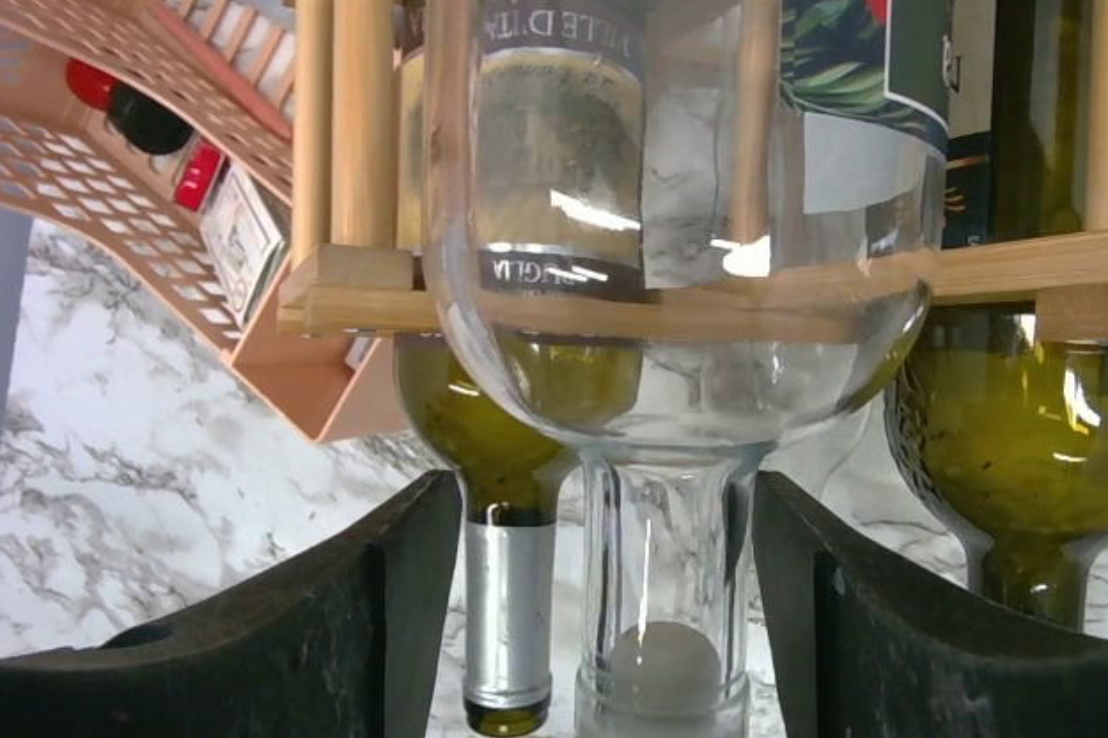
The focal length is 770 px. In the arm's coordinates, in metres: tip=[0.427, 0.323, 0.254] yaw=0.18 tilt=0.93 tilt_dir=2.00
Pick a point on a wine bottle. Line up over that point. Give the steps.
Wine bottle: at (1046, 433)
Spot straight below the gripper: (608, 487)
Offset right in the image ≈ 0.085 m
Offset up in the image ≈ 0.009 m
Image right, in the arm's axes = (cos(yaw), sin(yaw)) = (cos(0.18), sin(0.18)) = (0.984, 0.179)
Image up, in the arm's axes = (-sin(yaw), cos(yaw)) = (-0.179, 0.984)
Move = offset right * image right + offset up * image up = 0.085 * (0.984, 0.179) + 0.009 * (-0.179, 0.984) = (0.082, 0.024) m
Target = tip + move = (0.427, 0.323) + (0.082, 0.024) = (0.509, 0.347) m
Distance to move = sqrt(0.082^2 + 0.024^2) = 0.085 m
Already lined up (within 0.02 m)? 0.085 >= 0.02, so no
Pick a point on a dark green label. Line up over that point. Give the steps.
Dark green label: at (864, 4)
Spot straight below the gripper: (608, 487)
Offset right in the image ≈ 0.049 m
Offset up in the image ≈ 0.076 m
Image right, in the arm's axes = (cos(yaw), sin(yaw)) = (cos(0.18), sin(0.18)) = (0.984, 0.179)
Image up, in the arm's axes = (-sin(yaw), cos(yaw)) = (-0.179, 0.984)
Move = offset right * image right + offset up * image up = 0.049 * (0.984, 0.179) + 0.076 * (-0.179, 0.984) = (0.035, 0.084) m
Target = tip + move = (0.427, 0.323) + (0.035, 0.084) = (0.462, 0.407) m
Distance to move = sqrt(0.035^2 + 0.084^2) = 0.091 m
Already lined up (within 0.02 m)? 0.091 >= 0.02, so no
